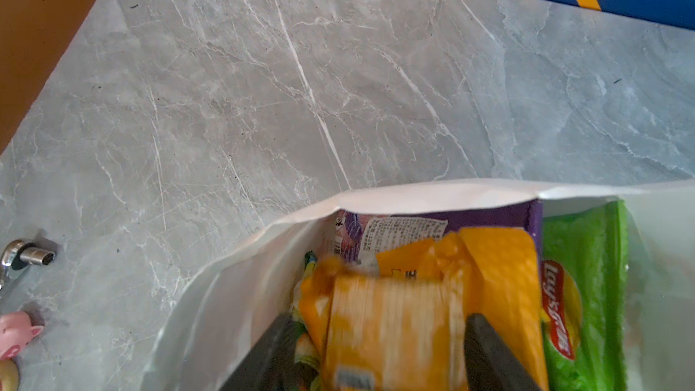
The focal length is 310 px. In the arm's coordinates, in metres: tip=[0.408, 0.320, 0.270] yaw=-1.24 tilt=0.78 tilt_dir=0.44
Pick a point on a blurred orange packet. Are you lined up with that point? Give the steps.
Blurred orange packet: at (396, 334)
Where the gripper would land, going straight down: (378, 323)
Error right in the picture ≈ 0.006 m
Error up in the picture ≈ -0.003 m
Picture right, in the arm's axes = (cos(yaw), sin(yaw)) = (cos(-1.24), sin(-1.24)) = (0.325, -0.946)
Picture up, in the arm's axes = (-sin(yaw), cos(yaw)) = (0.946, 0.325)
Move = error right × picture right + error up × picture up = 0.006 × (0.325, -0.946) + (-0.003) × (0.946, 0.325) = (-0.001, -0.007) m
Target = tip + move = (0.408, 0.320) + (-0.001, -0.007) = (0.407, 0.313) m
Distance to move = √((-0.001)² + (-0.007)²) = 0.007 m
Lined up (within 0.02 m)? 0.007 < 0.02, so yes
